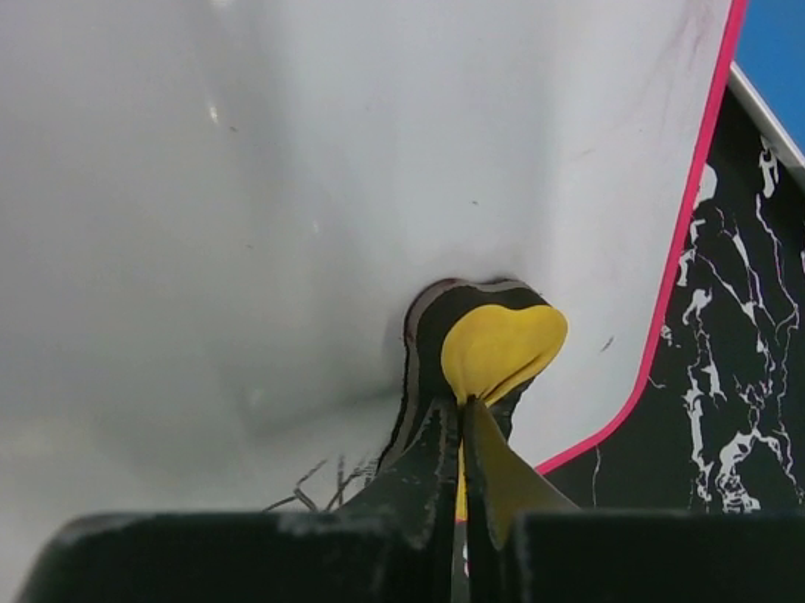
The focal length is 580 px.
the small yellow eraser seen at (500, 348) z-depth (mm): 140
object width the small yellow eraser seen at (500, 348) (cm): 3
